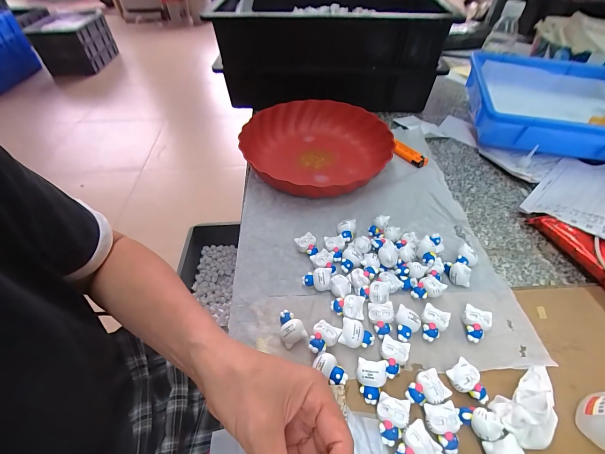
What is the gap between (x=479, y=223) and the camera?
0.418 metres

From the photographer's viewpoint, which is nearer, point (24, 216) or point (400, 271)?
point (24, 216)

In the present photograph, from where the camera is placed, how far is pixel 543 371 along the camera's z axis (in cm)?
26.9

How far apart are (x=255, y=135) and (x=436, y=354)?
421mm

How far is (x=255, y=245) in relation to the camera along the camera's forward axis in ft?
1.284

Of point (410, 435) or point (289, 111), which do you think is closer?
point (410, 435)

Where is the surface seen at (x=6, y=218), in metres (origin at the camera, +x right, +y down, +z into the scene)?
(-0.199, -0.006, 0.200)

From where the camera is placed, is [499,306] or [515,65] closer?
[499,306]

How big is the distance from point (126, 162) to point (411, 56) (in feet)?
5.935

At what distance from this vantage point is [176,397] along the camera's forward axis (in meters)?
0.399

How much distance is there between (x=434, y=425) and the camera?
24.0 centimetres

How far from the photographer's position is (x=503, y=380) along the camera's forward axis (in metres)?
0.279

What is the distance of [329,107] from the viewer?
0.563m

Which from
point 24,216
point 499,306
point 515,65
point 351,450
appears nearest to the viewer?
point 351,450

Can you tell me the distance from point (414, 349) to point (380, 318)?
4.4 cm

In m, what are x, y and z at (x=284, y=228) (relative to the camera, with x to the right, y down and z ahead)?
(-0.025, 0.002, 0.409)

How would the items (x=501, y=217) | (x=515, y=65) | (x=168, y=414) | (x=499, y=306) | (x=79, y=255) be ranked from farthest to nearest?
1. (x=515, y=65)
2. (x=501, y=217)
3. (x=168, y=414)
4. (x=499, y=306)
5. (x=79, y=255)

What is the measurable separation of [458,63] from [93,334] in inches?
40.12

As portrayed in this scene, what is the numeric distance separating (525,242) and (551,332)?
5.14 inches

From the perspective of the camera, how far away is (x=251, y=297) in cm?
33.9

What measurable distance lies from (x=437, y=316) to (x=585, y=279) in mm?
212

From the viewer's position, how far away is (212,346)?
21.5 centimetres

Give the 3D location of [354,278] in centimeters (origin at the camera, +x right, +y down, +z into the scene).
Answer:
(6.0, 5.9, 34.0)
